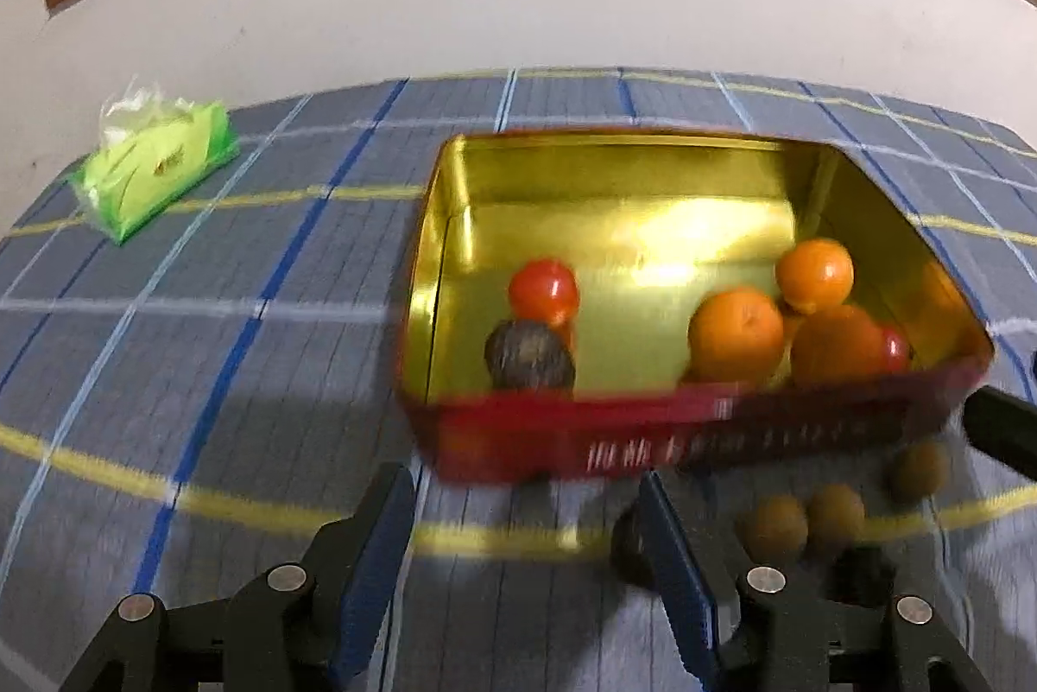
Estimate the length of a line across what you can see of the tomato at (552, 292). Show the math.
Physical span ≈ 3.0 cm
Edge pixels: (511, 281), (579, 300)
Span in the image = sqrt((579 - 511)^2 + (300 - 281)^2) = 71 px
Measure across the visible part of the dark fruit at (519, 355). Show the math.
Physical span ≈ 3.2 cm
Edge pixels: (484, 355), (570, 355)
Span in the image = 570 - 484 = 86 px
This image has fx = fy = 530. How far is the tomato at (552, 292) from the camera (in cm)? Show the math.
Distance from the camera = focal length * physical span / span in the image = 530 * 3.0 / 71 = 22.4 cm
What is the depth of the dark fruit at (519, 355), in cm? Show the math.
Distance from the camera = focal length * physical span / span in the image = 530 * 3.2 / 86 = 19.7 cm
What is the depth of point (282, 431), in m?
0.203
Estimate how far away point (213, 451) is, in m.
0.195
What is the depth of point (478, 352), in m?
0.229
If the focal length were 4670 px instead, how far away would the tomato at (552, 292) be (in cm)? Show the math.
Distance from the camera = focal length * physical span / span in the image = 4670 * 3.0 / 71 = 197.3 cm
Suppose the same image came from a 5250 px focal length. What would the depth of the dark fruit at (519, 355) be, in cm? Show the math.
Distance from the camera = focal length * physical span / span in the image = 5250 * 3.2 / 86 = 195.3 cm
